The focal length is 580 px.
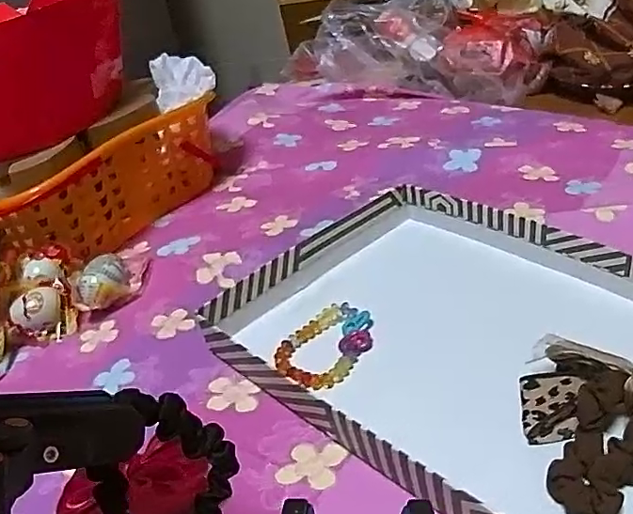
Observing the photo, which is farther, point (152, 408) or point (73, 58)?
point (73, 58)

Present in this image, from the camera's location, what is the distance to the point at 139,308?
1.652 ft

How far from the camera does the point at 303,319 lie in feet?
1.419

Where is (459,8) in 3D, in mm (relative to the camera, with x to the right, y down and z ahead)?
(256, -476, 999)

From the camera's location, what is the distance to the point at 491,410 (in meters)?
0.320

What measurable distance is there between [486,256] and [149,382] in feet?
0.920

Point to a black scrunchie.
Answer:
(171, 485)

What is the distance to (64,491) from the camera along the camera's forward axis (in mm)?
318

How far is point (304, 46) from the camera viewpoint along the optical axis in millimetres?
1137

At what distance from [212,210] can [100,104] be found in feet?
0.592

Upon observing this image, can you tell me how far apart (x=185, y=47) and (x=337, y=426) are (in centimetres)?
174.1

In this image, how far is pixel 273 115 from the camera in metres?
0.850

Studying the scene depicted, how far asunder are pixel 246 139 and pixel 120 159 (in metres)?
0.231

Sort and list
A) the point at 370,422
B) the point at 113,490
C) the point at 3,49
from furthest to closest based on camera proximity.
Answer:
the point at 3,49
the point at 370,422
the point at 113,490

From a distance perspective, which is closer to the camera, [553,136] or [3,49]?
[3,49]

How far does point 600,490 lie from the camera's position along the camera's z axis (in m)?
0.238

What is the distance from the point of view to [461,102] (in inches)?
32.64

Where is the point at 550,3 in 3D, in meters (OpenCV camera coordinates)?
(0.395, -0.465, 0.897)
